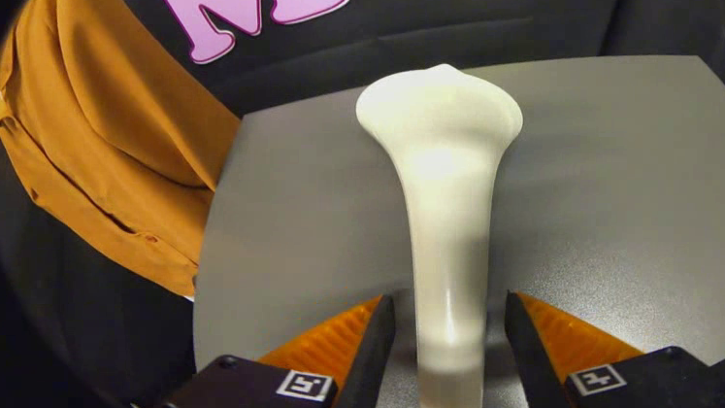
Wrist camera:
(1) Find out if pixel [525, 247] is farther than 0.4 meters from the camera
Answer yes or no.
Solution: No
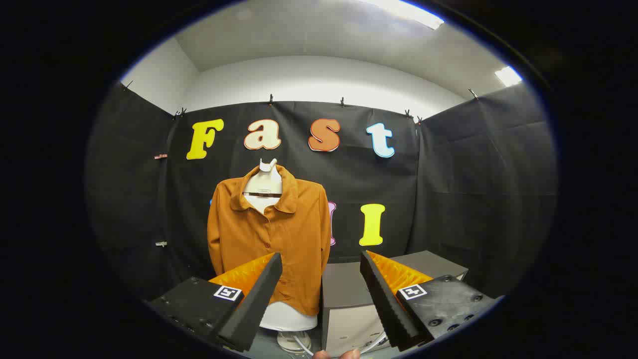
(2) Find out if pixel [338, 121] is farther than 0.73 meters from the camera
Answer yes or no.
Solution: Yes
